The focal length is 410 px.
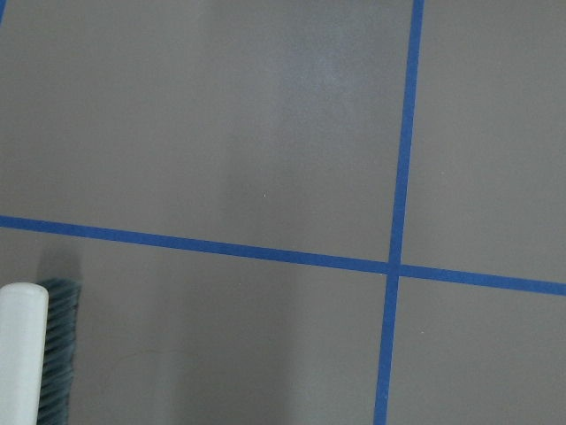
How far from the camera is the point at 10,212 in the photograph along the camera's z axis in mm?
363

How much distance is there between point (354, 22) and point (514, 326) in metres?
0.293

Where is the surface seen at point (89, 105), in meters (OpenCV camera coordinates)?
(-0.176, -0.095, 0.370)

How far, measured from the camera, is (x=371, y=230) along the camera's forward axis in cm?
34.5

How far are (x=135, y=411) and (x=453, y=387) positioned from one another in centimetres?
25.9

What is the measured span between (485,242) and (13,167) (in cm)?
41.7

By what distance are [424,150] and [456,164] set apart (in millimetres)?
29

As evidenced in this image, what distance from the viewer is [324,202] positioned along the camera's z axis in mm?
350

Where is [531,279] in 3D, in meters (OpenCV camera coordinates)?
(0.202, 0.056, 0.334)

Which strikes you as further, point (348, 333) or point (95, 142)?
point (95, 142)

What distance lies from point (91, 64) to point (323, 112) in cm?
21.7

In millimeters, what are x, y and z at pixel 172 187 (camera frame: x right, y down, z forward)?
(-97, -21, 358)

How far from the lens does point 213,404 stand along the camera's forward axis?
33.5cm

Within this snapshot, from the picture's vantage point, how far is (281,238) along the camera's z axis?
1.142 feet

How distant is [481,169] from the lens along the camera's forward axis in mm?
346

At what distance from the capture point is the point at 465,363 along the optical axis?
32.9 centimetres

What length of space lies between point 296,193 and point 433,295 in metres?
0.141

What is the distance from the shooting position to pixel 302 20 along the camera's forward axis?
37.1 cm

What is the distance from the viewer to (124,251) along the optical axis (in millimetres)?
354

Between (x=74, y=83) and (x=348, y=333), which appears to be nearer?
(x=348, y=333)

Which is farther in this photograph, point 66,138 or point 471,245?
point 66,138
